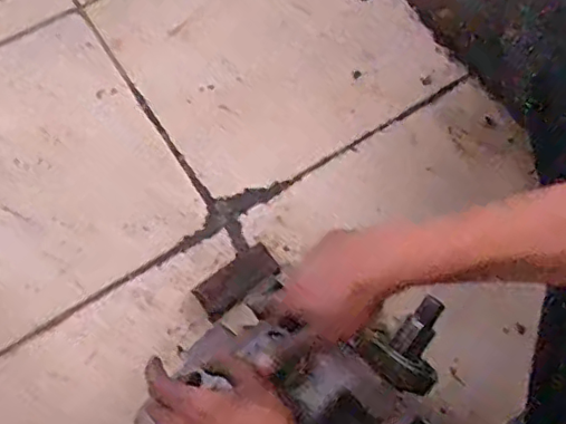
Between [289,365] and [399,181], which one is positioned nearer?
[289,365]

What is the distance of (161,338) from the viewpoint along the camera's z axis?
2.418 feet

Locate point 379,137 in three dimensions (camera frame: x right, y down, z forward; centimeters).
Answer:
(12.6, -9.7, 83.4)

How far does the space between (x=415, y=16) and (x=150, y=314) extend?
0.55 meters

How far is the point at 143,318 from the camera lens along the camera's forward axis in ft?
2.46

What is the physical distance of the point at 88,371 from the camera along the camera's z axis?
734 millimetres

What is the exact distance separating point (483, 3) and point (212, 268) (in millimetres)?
528

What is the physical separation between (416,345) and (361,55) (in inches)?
17.79

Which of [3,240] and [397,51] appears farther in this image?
[397,51]

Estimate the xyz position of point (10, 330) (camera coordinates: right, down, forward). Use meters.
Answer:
(-0.317, 0.138, 0.758)

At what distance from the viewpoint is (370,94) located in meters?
0.87

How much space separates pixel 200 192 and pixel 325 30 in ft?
0.98

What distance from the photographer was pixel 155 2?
3.053ft

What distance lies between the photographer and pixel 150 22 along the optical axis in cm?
92.3

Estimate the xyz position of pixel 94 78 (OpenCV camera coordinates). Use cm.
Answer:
(-25.7, -18.2, 88.3)

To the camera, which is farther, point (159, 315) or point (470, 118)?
point (470, 118)

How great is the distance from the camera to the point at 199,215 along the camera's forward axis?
2.632ft

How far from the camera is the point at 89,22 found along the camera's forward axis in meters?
0.92

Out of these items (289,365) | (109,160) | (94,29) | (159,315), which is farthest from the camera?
(94,29)

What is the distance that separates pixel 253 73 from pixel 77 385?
0.46 meters

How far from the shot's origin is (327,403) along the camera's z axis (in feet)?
1.62

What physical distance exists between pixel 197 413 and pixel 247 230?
1.136ft

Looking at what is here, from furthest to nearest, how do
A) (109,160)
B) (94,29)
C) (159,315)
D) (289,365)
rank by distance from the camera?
(94,29) → (109,160) → (159,315) → (289,365)
